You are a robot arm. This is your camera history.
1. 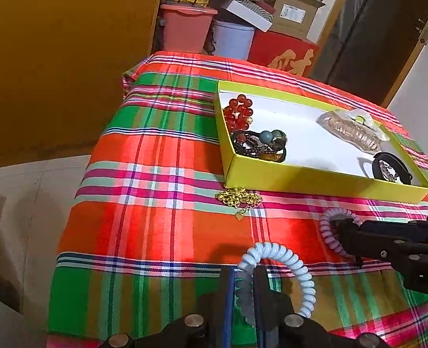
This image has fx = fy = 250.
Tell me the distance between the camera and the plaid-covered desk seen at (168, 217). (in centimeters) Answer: 17.0 centimetres
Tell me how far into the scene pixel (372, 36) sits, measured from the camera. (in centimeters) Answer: 146.8 centimetres
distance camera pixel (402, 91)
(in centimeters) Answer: 154.1 centimetres
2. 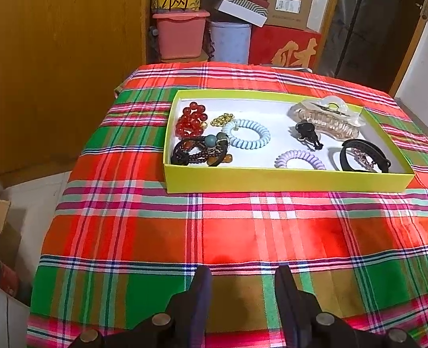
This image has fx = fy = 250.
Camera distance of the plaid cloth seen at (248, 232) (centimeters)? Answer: 19.6 centimetres
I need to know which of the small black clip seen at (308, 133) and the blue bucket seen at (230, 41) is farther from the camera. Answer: the blue bucket
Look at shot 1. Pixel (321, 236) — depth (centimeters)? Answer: 18.2 centimetres
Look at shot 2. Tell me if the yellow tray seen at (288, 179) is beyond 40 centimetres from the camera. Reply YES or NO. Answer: NO
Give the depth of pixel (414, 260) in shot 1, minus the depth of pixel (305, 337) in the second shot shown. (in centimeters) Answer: 2.9 centimetres
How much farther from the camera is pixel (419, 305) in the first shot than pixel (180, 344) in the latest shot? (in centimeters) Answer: 7.7 centimetres
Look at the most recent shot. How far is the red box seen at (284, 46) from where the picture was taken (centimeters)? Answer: 110.2 centimetres
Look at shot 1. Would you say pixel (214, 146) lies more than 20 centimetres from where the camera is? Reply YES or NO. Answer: YES
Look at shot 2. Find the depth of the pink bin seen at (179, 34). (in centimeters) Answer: 85.9 centimetres
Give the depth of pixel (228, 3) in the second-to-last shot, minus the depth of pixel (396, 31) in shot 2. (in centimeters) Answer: -53.4 centimetres
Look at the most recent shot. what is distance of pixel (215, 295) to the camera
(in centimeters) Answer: 15.8 centimetres
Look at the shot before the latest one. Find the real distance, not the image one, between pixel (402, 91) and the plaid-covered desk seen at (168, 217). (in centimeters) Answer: 223.7 centimetres
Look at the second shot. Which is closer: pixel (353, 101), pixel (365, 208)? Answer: pixel (365, 208)
